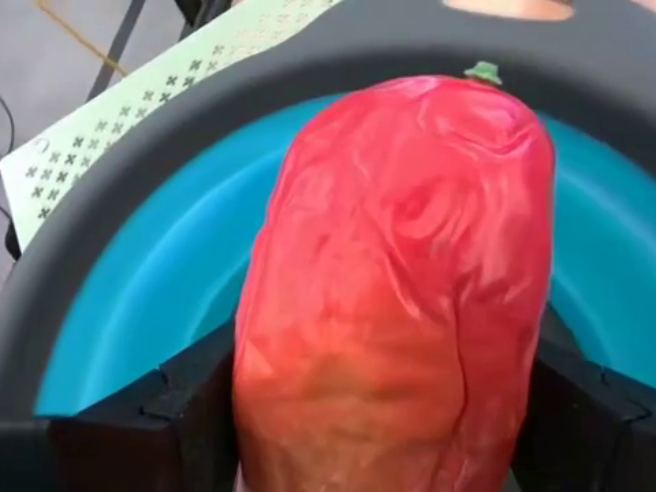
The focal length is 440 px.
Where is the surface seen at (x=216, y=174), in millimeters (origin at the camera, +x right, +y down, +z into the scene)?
(-36, -23, 145)

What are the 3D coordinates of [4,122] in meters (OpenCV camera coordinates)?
(-1.434, -0.549, 1.930)

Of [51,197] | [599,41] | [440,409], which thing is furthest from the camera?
[51,197]

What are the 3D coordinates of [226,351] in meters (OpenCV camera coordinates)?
(-0.019, 0.020, 0.082)

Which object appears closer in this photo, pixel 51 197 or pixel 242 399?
pixel 242 399

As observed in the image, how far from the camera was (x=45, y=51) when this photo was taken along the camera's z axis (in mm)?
2049

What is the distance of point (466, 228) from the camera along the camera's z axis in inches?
2.78

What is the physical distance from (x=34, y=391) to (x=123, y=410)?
0.268ft

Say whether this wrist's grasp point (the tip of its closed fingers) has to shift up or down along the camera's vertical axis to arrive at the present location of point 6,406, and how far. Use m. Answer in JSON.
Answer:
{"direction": "down", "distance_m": 0.022}

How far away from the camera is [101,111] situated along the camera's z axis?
0.257 meters

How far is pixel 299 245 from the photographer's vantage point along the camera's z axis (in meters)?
0.075

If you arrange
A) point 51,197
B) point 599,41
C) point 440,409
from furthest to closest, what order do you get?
point 51,197 → point 599,41 → point 440,409

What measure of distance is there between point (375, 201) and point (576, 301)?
0.095 metres

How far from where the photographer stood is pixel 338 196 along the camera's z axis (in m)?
0.075

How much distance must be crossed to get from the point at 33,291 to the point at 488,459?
120mm

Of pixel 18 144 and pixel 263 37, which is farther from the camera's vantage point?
pixel 18 144

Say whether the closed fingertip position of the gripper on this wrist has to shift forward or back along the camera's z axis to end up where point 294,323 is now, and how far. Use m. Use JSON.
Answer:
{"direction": "back", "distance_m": 0.038}

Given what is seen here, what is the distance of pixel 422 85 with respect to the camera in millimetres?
83

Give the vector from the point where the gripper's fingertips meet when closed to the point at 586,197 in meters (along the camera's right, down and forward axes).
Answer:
(0.062, -0.034, 0.012)

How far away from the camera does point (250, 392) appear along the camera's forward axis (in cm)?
7.3

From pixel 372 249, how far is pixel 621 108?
0.077 metres

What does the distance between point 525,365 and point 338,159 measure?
4.7 centimetres

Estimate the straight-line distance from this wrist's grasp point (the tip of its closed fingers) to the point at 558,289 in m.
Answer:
0.071

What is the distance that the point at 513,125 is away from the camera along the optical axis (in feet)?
0.255

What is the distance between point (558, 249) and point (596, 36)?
0.193 feet

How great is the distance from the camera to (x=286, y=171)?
85mm

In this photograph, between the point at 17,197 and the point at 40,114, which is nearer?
the point at 17,197
